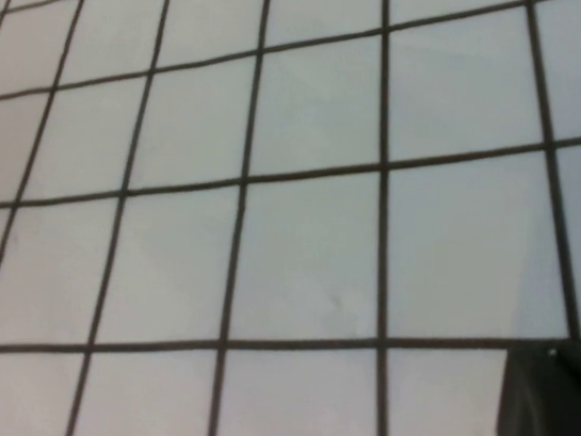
**Question:** How much is the distance from the spot at (208, 206) to the spot at (336, 214)? (in mm)
**Answer:** 44

**Question:** Depth of the spot at (473, 374) from the viewer? (in mm)
**Answer:** 153

**Question:** Pick the farther one: the spot at (353, 292) or the spot at (86, 320).
**Answer:** spot at (86, 320)

**Question:** How far is the spot at (336, 214) from me, looking through this camera? (in mm)
**Answer:** 188

**Question:** Of the spot at (382, 285) and the spot at (208, 206), which one is farther from the camera?
**Answer:** spot at (208, 206)

**Question:** i need the depth for the spot at (129, 154)
(in mm)
**Answer:** 233

**Question:** Can you estimate how far the spot at (473, 374) is from the spot at (382, 285)? (in mm)
**Answer:** 33

